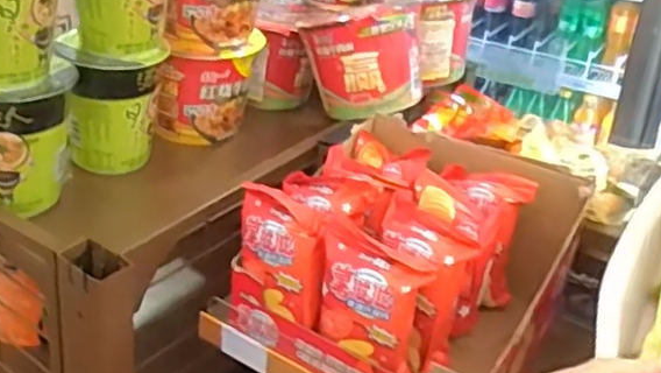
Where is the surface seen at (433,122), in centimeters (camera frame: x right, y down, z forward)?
(11.0, -7.1, 80.7)

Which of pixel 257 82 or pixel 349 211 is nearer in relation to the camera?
pixel 349 211

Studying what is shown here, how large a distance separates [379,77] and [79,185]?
0.332 meters

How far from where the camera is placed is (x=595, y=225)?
0.629 metres

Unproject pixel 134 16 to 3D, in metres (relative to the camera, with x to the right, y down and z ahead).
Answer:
(-0.181, -0.156, 0.643)

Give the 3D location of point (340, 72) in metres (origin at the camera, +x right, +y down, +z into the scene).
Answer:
(0.009, -0.121, 0.768)

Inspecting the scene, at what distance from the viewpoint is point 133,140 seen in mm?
705

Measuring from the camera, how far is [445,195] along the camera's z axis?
0.588m

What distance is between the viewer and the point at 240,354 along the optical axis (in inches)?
23.32

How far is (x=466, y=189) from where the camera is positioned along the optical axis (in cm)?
61.1

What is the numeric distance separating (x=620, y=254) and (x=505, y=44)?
5.927ft

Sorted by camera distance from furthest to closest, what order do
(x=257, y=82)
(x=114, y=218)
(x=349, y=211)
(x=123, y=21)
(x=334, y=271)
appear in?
(x=257, y=82) > (x=114, y=218) > (x=123, y=21) > (x=349, y=211) > (x=334, y=271)

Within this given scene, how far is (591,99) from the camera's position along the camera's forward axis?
211.1 centimetres

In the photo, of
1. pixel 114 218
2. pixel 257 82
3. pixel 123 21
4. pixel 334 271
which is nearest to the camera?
pixel 334 271

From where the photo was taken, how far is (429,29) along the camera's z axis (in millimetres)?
854

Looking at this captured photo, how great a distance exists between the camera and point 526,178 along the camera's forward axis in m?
0.621

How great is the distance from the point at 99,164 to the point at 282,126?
9.52 inches

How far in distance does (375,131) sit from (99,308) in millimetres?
308

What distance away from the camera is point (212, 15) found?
723 mm

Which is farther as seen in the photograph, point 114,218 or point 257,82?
point 257,82

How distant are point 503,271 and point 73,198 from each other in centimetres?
42.1

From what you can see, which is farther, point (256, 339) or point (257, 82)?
point (257, 82)

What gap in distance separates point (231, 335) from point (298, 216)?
128 mm
